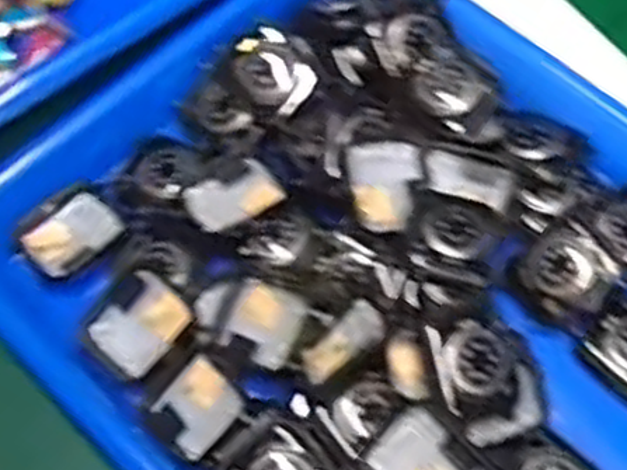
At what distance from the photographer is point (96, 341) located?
410 millimetres

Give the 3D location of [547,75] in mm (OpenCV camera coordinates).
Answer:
(105, -72, 448)

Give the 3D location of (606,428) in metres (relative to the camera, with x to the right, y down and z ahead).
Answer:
(0.112, 0.074, 0.370)

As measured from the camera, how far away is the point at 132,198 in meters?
0.440

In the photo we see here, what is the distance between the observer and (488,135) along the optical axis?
0.424 m

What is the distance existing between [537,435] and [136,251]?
0.596 ft

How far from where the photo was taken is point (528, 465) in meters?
0.362

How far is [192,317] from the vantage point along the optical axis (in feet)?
1.324

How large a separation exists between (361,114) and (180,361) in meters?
0.126

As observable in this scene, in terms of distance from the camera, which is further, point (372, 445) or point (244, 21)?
point (244, 21)

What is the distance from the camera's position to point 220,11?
18.69 inches

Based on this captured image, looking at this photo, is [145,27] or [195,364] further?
[145,27]

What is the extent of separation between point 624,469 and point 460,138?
151 millimetres

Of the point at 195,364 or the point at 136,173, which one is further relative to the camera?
the point at 136,173

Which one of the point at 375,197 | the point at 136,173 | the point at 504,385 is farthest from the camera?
the point at 136,173

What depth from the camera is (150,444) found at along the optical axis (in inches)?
15.45

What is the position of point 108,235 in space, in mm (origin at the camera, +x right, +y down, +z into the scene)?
(-87, 0, 435)

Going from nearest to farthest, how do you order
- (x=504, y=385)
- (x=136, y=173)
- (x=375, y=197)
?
(x=504, y=385), (x=375, y=197), (x=136, y=173)

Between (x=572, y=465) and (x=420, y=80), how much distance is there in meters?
0.175

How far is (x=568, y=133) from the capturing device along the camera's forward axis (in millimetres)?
429

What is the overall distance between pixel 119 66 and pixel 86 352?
132mm

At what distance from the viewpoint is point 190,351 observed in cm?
40.2

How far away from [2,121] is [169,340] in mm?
133
